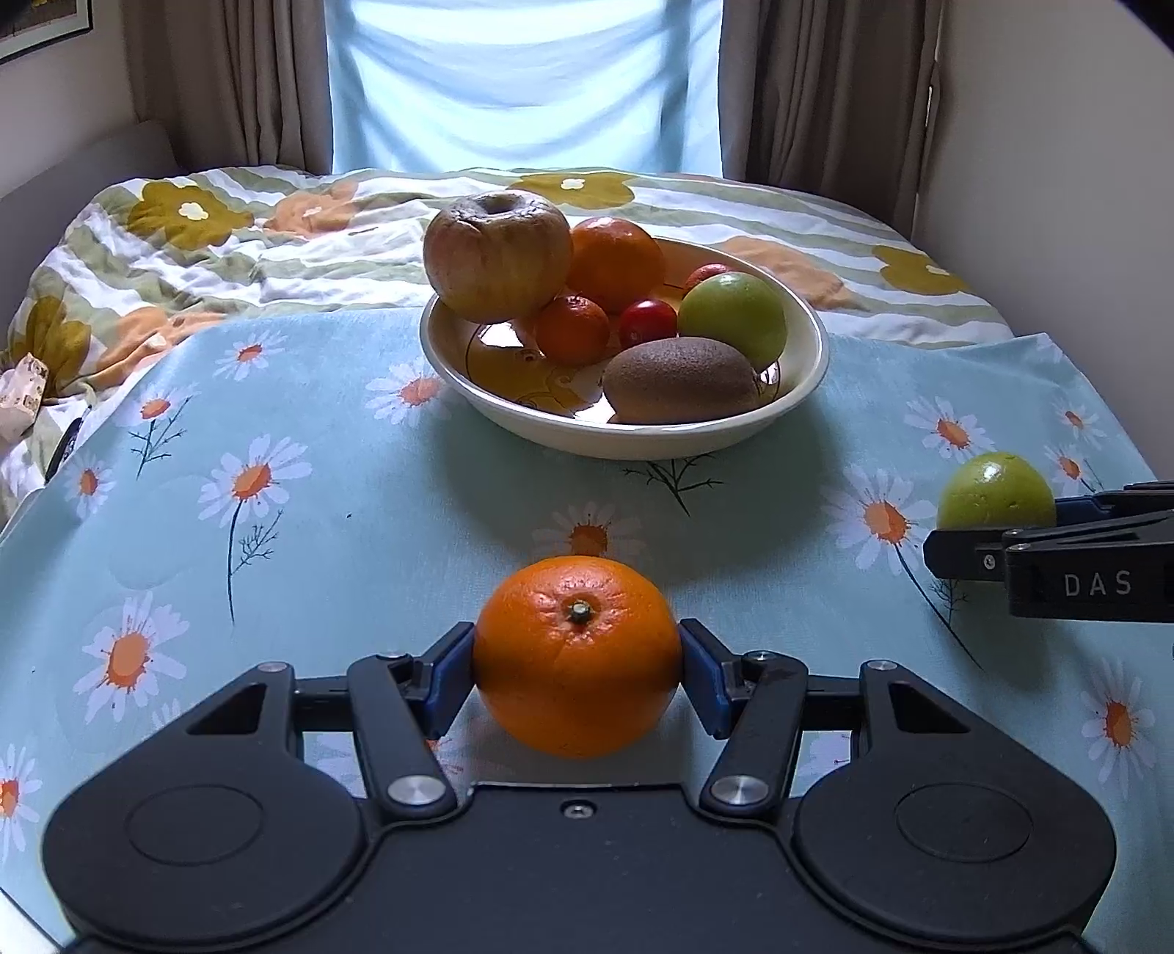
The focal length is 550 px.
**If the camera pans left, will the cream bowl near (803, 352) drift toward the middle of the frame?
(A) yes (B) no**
B

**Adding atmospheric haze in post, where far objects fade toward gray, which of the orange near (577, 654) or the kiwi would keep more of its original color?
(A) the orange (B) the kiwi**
A

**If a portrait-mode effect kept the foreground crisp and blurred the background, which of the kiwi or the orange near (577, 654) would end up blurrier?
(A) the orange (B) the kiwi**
B

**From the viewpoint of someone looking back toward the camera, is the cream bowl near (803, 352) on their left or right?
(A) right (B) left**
B

